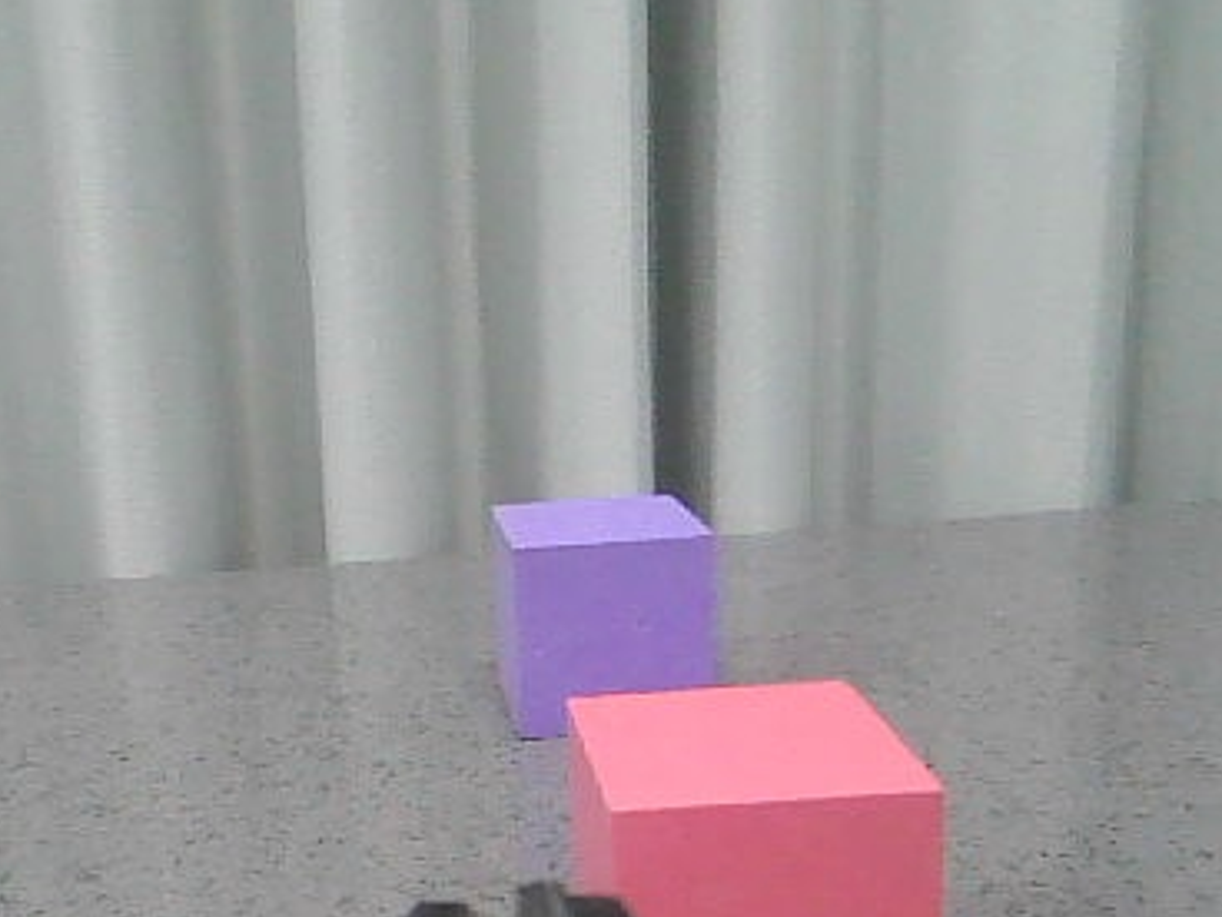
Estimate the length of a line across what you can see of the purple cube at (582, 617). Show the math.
Physical span ~ 6.5 cm
Edges: (501, 622), (716, 609)
Span in pixels = sqrt((716 - 501)**2 + (622 - 609)**2) = 215 px
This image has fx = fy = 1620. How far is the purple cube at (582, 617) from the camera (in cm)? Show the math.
Distance from the camera = focal length * physical span / span in pixels = 1620 * 6.5 / 215 = 49.0 cm
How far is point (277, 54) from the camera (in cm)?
67.5
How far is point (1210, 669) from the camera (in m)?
0.53
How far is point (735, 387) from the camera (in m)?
0.73
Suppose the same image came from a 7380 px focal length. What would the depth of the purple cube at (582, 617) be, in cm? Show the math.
Distance from the camera = focal length * physical span / span in pixels = 7380 * 6.5 / 215 = 223.1 cm
